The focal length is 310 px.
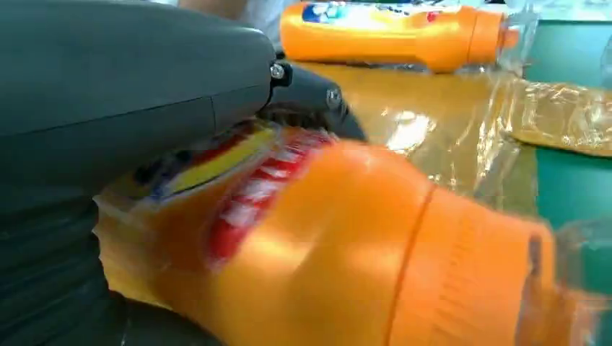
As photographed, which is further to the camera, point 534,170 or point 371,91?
point 371,91

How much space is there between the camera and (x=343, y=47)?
341 mm

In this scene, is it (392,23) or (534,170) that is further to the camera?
(392,23)

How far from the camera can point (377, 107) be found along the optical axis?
0.292 m

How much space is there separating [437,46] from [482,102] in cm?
7.2

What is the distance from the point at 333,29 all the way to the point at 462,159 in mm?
204

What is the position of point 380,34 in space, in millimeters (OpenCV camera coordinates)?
(71, -145, 316)

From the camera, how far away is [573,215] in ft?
0.567

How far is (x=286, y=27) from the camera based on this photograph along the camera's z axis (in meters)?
0.360

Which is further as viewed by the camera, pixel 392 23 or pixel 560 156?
pixel 392 23

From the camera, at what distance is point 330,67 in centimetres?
36.3

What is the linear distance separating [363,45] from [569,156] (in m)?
0.212

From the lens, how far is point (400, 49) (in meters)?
0.316

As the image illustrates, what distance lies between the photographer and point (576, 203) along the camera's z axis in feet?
0.590

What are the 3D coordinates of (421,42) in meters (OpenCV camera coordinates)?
(0.109, -0.130, 0.303)

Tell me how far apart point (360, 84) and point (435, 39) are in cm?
8.2

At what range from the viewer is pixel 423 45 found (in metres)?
0.303
